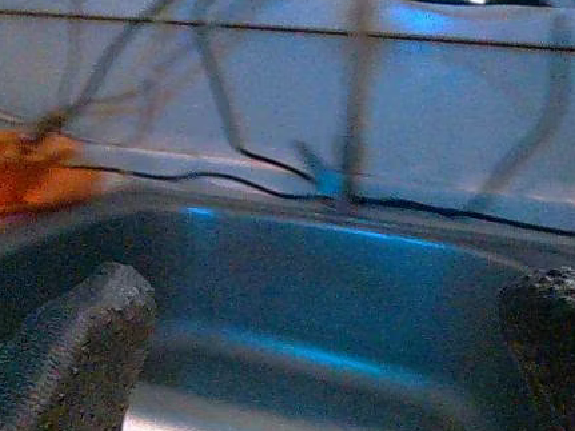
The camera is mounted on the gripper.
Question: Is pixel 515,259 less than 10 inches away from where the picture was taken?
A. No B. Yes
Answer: A

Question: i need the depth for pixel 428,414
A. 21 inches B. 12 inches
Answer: A

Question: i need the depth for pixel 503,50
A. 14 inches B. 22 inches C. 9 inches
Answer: B

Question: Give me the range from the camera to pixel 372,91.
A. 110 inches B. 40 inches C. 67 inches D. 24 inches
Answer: D

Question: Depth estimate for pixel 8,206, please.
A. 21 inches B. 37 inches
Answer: A

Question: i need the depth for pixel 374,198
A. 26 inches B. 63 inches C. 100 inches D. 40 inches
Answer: A

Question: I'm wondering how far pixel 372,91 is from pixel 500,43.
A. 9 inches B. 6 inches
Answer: B

